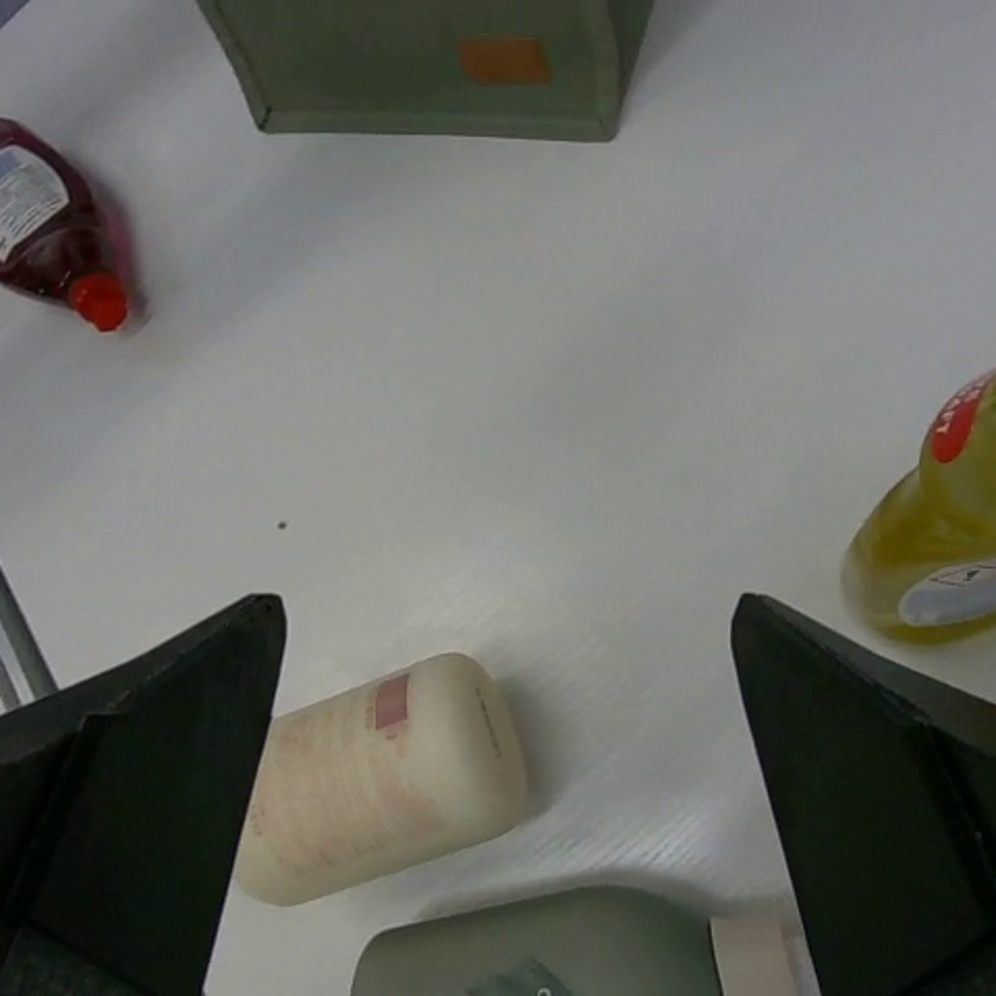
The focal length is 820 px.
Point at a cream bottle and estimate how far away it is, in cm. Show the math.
Location: (397, 772)
Edge pixels: (338, 696), (398, 869)
Span in the image = √((398 - 338)² + (869 - 696)²) = 183 px
True span ≈ 7.1 cm
Depth = focal length · true span / span in the image = 820 · 7.1 / 183 = 31.8 cm
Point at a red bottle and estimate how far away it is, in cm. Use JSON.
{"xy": [19, 206], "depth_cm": 52.5}
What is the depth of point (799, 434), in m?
0.37
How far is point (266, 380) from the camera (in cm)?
47.8
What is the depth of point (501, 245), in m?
0.45
